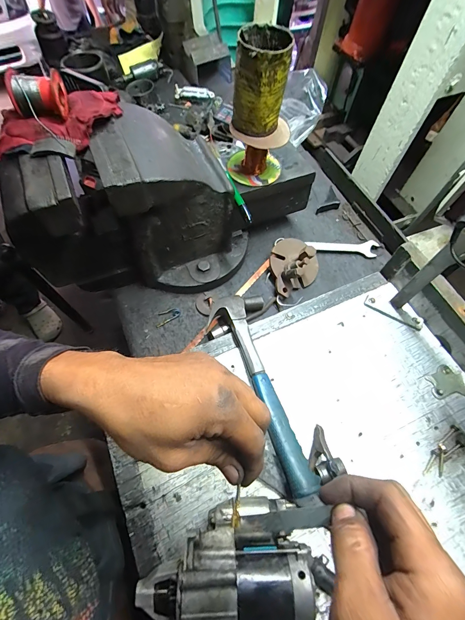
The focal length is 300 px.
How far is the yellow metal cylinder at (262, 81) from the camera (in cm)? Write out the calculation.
Edge pixels: (267, 24), (255, 140)
Physical size: about 17.5 cm
Size in pixels = sqrt((267 - 255)^2 + (140 - 24)^2) = 117 px
Depth = focal length * physical size / size in pixels = 300 * 17.5 / 117 = 44.9 cm
